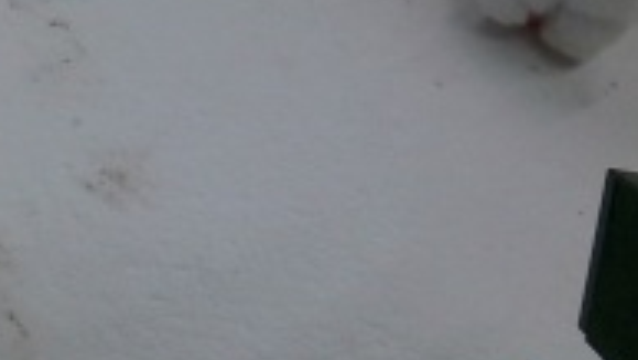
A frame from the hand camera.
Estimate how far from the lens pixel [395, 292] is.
Approximately 0.174 metres.
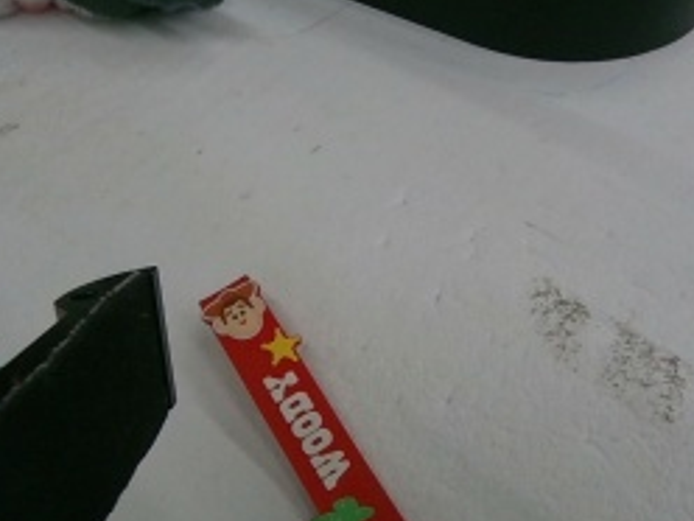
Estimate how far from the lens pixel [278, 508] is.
Approximately 0.151 metres.
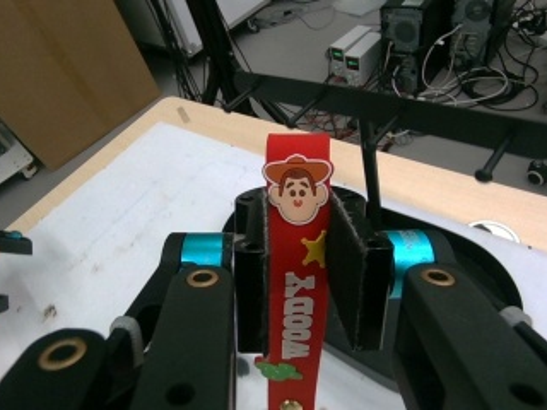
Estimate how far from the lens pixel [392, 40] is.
Approximately 1.426 metres.
